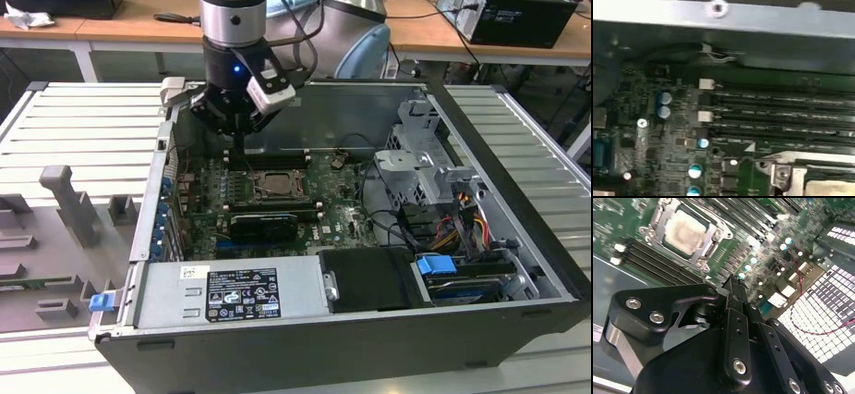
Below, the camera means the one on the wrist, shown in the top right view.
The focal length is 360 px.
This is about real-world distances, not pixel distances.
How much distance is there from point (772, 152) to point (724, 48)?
3.08 inches

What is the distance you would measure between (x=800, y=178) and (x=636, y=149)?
4.29 inches

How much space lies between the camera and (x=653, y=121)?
0.778 feet

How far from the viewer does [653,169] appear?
236 mm

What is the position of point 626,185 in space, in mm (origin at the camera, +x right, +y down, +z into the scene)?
(-64, 58, 234)

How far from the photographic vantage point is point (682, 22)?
9.1cm

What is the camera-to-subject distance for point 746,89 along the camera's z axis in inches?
9.34

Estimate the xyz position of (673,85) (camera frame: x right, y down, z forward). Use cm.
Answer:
(-3.4, -0.9, 23.8)

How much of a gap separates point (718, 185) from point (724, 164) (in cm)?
1.5

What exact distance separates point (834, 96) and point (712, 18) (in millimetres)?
167

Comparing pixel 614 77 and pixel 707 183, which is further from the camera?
pixel 707 183

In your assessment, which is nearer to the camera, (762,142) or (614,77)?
(614,77)

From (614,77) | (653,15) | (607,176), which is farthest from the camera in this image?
(607,176)

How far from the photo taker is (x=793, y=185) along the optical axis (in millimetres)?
230

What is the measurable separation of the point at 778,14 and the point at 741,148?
0.156m

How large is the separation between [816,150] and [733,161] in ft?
0.182

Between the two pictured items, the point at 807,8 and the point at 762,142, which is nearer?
the point at 807,8

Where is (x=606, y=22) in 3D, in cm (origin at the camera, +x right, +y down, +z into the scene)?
(-3.1, -2.0, 9.3)

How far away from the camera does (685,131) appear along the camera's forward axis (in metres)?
0.237

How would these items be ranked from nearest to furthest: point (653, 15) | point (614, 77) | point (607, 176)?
point (653, 15) → point (614, 77) → point (607, 176)

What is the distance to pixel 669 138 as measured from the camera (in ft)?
0.778

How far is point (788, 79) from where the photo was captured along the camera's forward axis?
0.238m

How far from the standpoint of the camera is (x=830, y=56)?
19.3cm
